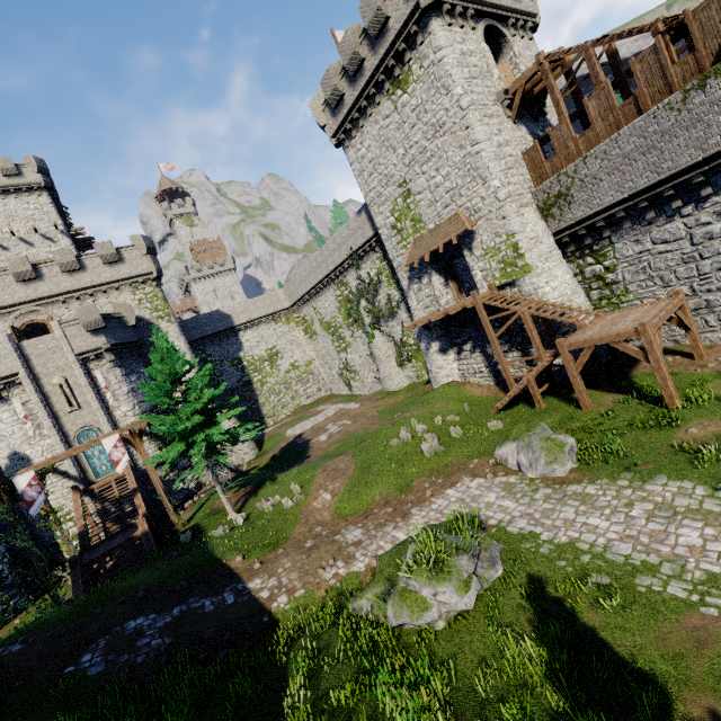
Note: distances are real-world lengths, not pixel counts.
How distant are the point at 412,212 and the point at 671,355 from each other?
1586 cm

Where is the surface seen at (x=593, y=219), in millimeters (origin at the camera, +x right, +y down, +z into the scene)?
(11273, -6851, 17469)

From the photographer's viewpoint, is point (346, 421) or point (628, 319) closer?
point (628, 319)

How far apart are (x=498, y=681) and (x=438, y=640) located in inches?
69.1

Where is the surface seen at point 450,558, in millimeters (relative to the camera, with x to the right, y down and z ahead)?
(2275, 5022, 9156)

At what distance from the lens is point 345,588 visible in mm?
11414

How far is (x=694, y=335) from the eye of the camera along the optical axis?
575 inches

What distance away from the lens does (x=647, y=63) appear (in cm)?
1377

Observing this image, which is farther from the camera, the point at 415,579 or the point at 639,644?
the point at 415,579

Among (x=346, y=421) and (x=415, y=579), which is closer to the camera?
(x=415, y=579)

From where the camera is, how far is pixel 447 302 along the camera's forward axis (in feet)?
79.3

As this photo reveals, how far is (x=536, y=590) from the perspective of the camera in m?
8.49

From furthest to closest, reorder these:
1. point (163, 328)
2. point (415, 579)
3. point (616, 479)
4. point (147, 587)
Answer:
point (163, 328)
point (147, 587)
point (616, 479)
point (415, 579)

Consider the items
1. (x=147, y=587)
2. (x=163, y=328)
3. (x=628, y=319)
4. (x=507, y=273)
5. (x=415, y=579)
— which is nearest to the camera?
(x=415, y=579)

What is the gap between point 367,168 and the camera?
2494 cm

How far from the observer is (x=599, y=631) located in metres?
7.05

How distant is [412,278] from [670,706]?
2302 cm

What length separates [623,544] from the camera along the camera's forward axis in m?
8.69

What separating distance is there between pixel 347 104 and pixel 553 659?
28.3 meters

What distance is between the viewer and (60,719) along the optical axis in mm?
7836

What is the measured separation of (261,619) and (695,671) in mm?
10385

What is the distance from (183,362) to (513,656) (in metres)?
18.9

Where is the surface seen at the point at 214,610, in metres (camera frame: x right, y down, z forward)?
(-4.80, 8.21, 11.87)
